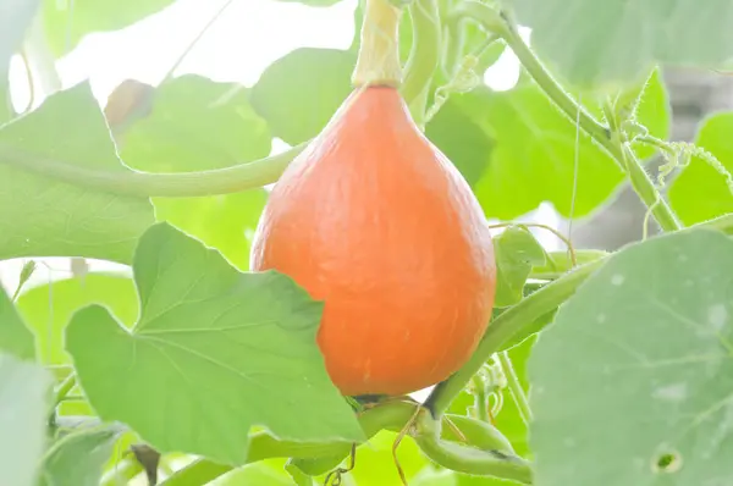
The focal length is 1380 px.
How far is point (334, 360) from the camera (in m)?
0.81
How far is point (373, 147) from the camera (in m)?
0.80
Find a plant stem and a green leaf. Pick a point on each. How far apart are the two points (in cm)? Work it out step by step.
Plant stem: at (508, 331), depth ≈ 87.0 cm
Green leaf: at (208, 355), depth ≈ 77.0 cm
Offset across the image ≈ 17.9 cm
Depth offset = 87.0 - 77.0 = 10.0 cm
Total distance = √(offset across the image² + depth offset²) = √(17.9² + 10.0²) = 20.5 cm
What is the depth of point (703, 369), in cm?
72.2
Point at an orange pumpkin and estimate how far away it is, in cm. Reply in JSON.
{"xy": [382, 249], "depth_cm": 78.4}
